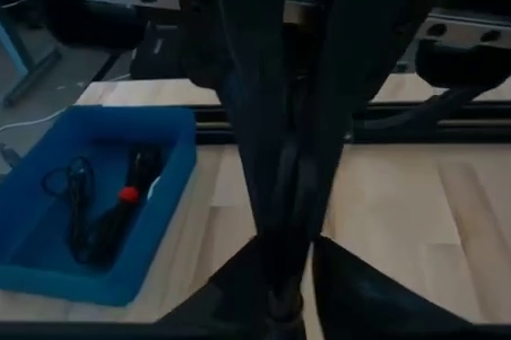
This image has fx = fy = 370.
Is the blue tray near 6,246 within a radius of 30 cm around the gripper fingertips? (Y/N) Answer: N
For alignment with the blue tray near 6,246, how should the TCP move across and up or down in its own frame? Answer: 30.3 cm to the left; 14.2 cm down
